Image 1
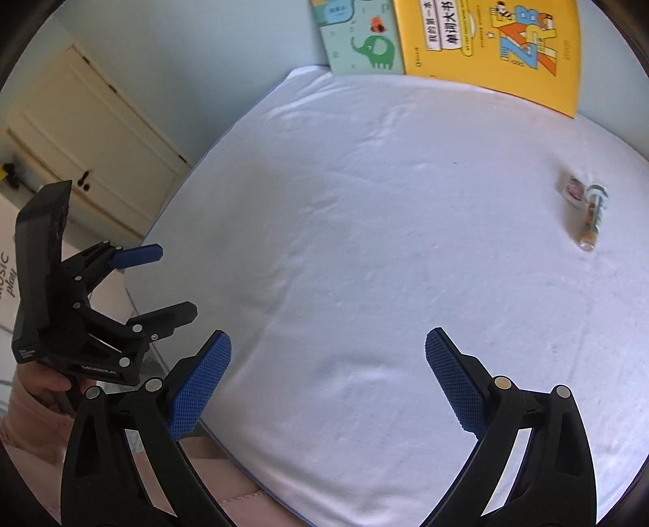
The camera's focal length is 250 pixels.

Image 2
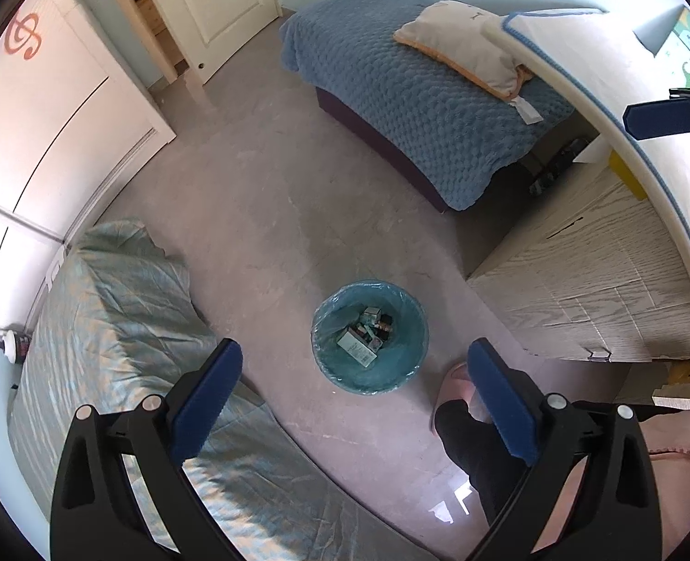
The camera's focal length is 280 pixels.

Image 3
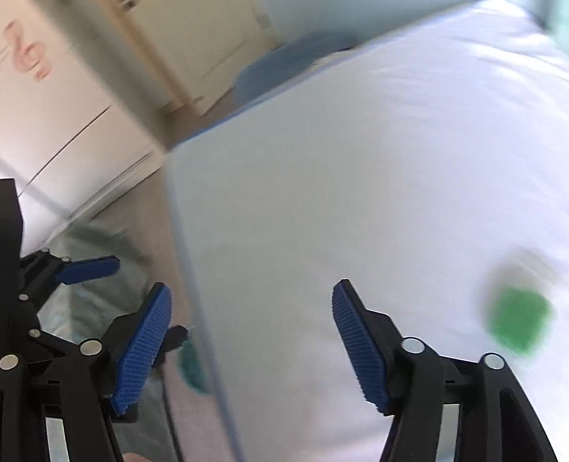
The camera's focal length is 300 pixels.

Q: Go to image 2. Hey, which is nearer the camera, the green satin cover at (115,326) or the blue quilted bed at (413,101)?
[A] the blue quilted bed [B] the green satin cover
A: B
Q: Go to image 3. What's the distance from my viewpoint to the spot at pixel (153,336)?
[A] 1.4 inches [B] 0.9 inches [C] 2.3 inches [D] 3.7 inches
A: D
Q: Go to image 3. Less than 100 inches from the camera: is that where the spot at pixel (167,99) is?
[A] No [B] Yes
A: B
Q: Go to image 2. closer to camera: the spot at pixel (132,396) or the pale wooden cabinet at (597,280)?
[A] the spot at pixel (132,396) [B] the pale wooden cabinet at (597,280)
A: B
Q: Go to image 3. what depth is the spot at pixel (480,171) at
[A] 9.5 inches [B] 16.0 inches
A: A
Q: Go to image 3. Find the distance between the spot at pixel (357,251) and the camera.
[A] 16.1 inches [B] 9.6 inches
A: B
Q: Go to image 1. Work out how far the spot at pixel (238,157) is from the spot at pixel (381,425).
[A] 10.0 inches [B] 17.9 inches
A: B
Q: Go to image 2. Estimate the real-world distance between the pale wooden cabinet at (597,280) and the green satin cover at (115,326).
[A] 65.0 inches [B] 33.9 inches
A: B
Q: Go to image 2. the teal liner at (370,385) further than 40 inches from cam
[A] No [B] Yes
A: A
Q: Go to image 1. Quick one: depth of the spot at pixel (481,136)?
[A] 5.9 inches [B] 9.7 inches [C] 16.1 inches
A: B
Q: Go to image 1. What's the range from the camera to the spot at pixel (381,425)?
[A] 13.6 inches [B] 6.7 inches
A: B
